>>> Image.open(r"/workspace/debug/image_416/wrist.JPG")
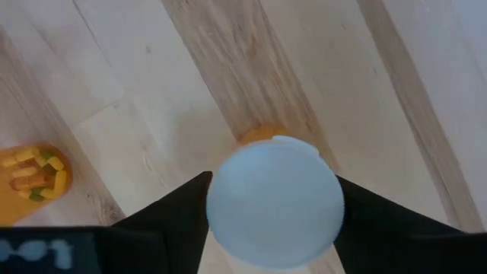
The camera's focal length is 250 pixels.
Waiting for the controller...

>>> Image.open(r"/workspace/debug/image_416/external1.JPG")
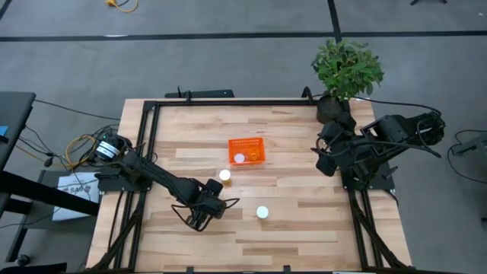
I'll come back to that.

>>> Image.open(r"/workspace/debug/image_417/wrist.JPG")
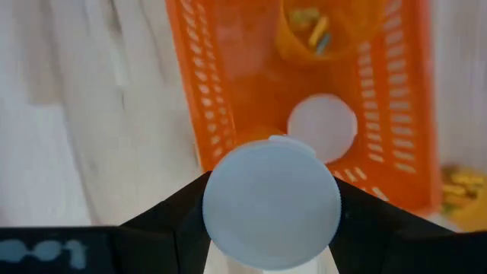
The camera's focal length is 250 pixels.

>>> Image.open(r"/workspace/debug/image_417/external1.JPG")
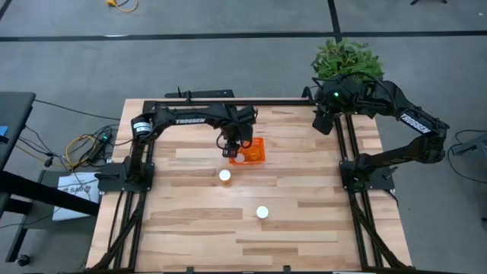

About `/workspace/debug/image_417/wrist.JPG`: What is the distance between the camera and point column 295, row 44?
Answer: The camera is 14.9 centimetres from point column 295, row 44.
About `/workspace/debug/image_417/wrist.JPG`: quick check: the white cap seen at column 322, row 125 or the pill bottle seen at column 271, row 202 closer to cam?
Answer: Going with the pill bottle.
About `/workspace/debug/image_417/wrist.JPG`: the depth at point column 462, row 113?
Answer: Maybe 16.8 centimetres.
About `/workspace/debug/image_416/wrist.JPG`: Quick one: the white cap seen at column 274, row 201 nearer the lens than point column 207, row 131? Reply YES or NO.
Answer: YES
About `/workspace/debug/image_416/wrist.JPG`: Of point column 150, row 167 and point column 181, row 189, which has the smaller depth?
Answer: Point column 181, row 189 is closer to the camera.
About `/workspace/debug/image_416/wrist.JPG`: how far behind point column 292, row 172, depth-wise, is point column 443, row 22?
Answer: Point column 443, row 22 is 4.6 centimetres farther back.
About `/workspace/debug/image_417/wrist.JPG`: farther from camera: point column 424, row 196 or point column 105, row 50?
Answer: It's point column 105, row 50.
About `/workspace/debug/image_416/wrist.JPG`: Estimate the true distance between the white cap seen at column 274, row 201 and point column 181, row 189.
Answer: 3.2 centimetres
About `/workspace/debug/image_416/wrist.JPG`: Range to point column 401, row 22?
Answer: It's 12.6 centimetres away.
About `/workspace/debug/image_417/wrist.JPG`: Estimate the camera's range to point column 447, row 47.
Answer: Point column 447, row 47 sits about 16.0 centimetres away.
